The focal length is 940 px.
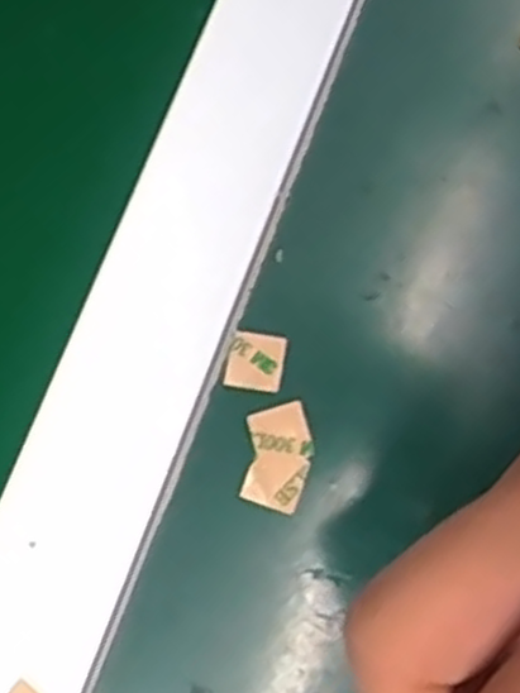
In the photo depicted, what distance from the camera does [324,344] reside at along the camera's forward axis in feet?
1.56

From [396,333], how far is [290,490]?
20.6 cm

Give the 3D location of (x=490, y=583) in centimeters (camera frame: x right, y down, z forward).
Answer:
(3.8, 3.8, 15.6)

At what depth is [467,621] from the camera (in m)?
0.16

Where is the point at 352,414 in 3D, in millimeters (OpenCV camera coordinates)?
(47, 34, 483)

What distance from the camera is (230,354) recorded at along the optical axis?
266 mm

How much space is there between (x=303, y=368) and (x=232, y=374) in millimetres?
225

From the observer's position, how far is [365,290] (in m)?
0.45

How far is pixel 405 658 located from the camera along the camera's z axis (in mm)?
158

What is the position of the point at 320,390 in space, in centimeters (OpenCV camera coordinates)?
(3.1, 2.2, 48.6)

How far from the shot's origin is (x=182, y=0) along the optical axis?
0.28m

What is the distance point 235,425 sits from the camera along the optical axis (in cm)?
50.4

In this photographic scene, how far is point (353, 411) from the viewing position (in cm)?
48.2

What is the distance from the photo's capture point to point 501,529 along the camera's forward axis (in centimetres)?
15.7
